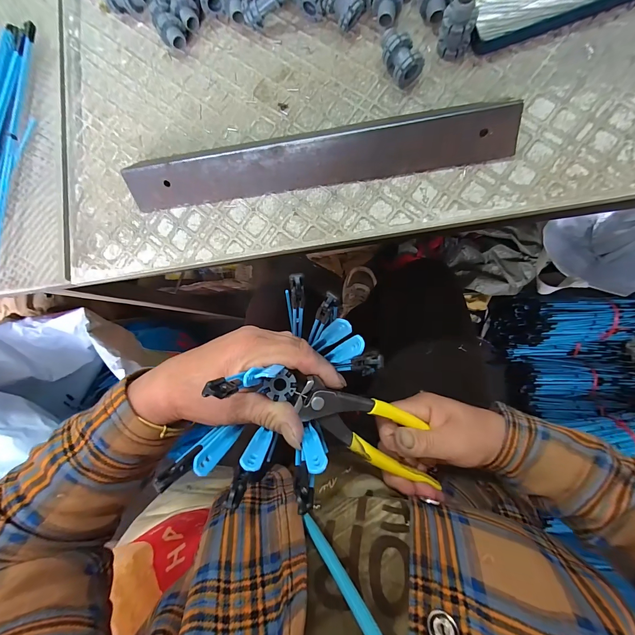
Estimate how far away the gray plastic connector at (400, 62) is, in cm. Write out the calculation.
Edge pixels: (384, 31), (416, 80)
Real size ≈ 4.6 cm
Apparent size = √((416 - 384)² + (80 - 31)²) = 59 px
Focal length ≈ 310 px
Distance = focal length · real size / apparent size = 310 · 4.6 / 59 = 24.2 cm
